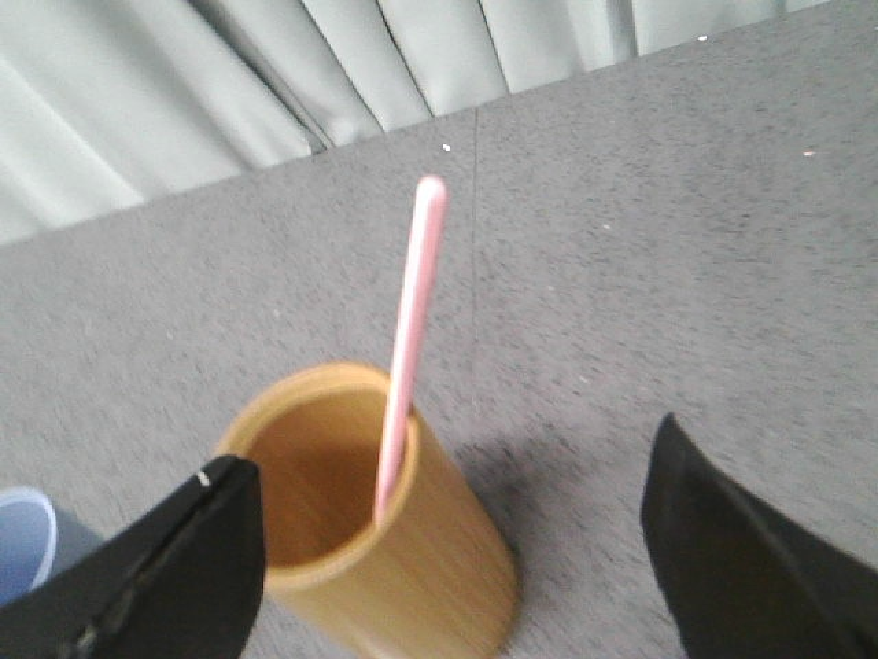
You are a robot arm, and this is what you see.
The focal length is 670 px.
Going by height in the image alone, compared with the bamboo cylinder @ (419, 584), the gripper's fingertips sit higher.
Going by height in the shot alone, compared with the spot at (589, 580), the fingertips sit higher.
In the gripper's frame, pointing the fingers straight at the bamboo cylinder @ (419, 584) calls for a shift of 0.9 cm left and 10.1 cm down.
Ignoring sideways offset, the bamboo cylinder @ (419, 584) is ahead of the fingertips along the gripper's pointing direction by 9.2 cm.
